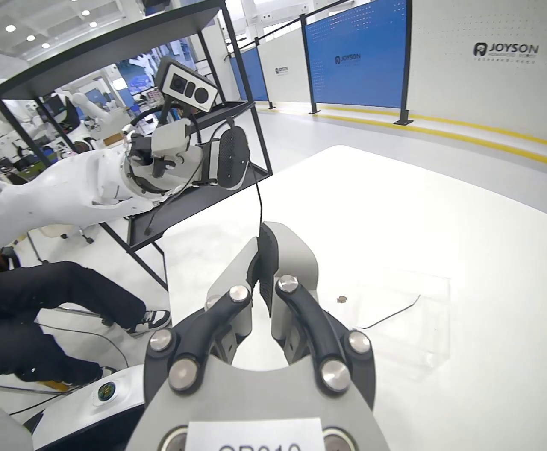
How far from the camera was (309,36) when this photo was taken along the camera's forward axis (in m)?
1.75

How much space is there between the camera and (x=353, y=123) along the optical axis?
1821mm

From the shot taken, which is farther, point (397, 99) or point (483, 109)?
point (397, 99)

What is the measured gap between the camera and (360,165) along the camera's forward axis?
20.06 inches

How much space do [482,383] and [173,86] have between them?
0.45 metres

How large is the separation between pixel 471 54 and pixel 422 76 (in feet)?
0.94

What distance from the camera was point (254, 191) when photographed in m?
0.53

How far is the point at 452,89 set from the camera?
1.18 m

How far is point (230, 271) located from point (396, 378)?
0.24m

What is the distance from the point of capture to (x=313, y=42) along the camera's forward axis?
5.775 ft

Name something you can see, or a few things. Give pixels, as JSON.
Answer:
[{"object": "zip tie", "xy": [261, 211]}]

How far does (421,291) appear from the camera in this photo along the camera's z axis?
26.7cm

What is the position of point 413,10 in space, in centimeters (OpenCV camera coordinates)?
(86.6, -123.8, 112.1)

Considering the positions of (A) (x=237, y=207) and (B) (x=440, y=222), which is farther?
(A) (x=237, y=207)

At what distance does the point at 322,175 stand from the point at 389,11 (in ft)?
5.09

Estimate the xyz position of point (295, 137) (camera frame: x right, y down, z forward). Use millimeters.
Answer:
(247, -731, 1884)

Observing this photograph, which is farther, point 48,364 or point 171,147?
point 48,364

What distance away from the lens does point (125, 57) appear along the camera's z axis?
2.174 feet
